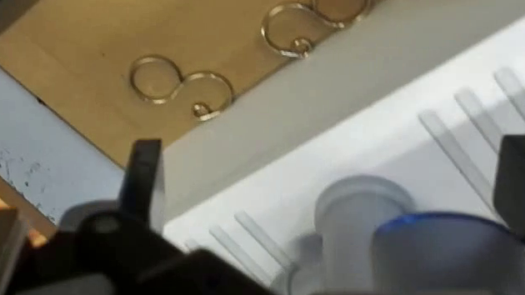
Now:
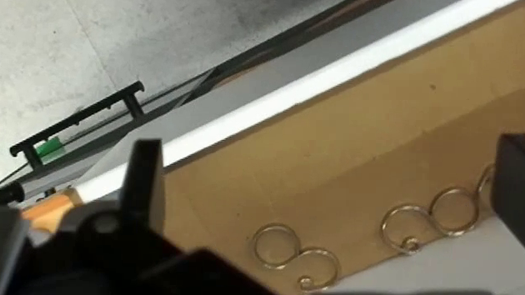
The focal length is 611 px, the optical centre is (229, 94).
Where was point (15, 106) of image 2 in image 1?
out of view
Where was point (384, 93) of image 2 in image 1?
out of view
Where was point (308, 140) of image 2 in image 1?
out of view
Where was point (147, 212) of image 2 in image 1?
on the gripper
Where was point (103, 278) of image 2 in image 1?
on the gripper
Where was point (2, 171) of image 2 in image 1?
out of view
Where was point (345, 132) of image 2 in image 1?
out of view
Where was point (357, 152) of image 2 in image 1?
out of view
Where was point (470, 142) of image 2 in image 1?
out of view
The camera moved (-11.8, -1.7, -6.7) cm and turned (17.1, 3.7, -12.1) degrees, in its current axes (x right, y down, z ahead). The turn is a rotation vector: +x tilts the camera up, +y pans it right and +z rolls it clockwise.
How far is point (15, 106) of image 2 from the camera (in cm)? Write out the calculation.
Match in image 1: out of view, so can't triangulate
Estimated depth ~ 99.4 cm
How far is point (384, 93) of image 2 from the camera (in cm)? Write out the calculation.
Match in image 1: out of view, so can't triangulate
Estimated depth ~ 41.0 cm
